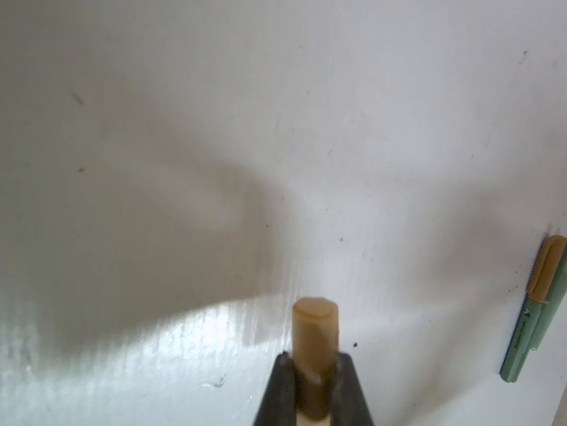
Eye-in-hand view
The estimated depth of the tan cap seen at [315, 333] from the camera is 8.1 centimeters.
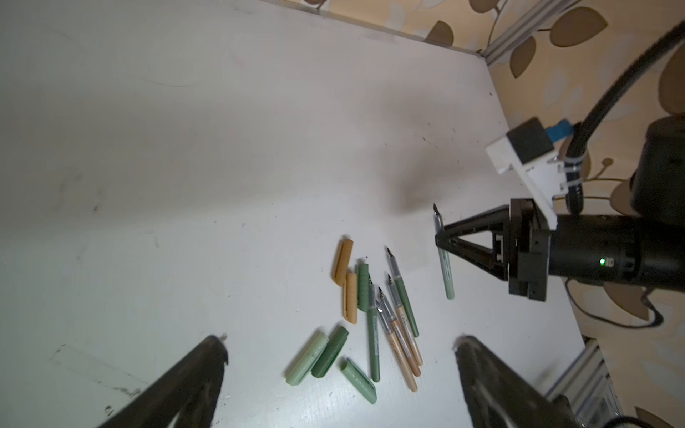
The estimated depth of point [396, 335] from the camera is 32.5 centimeters.
